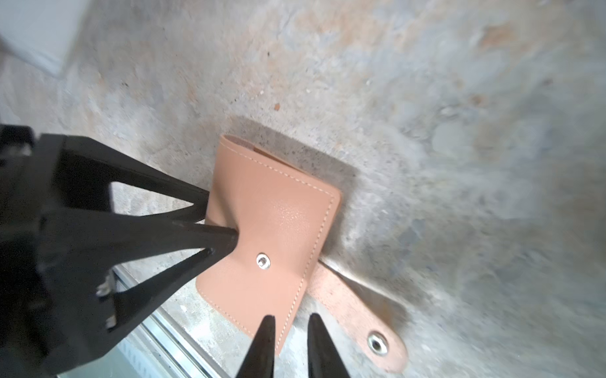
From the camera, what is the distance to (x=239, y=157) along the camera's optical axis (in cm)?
11.6

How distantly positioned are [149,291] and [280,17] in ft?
0.467

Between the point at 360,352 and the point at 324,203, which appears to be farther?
the point at 360,352

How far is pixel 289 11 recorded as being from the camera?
11.1cm

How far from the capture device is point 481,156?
90 mm

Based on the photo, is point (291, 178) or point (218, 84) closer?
point (291, 178)

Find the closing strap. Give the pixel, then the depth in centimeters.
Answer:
(356, 313), 11.8 centimeters

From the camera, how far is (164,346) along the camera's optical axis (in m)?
0.225

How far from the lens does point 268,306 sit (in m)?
0.123

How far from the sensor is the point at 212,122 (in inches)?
5.64

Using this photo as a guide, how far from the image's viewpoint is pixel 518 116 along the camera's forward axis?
0.274 ft

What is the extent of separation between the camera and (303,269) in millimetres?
111

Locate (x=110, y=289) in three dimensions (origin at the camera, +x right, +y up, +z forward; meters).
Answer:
(-0.080, -0.039, 0.085)

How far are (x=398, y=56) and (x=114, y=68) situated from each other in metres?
0.216

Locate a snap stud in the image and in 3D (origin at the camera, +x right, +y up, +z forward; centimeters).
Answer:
(263, 261), at (-2.3, -3.8, 12.0)

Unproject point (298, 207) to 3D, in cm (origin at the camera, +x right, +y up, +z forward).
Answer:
(-0.3, -0.9, 10.7)

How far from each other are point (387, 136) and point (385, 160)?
1.0cm

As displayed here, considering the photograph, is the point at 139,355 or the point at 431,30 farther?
the point at 139,355

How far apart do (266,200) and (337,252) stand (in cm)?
4.7
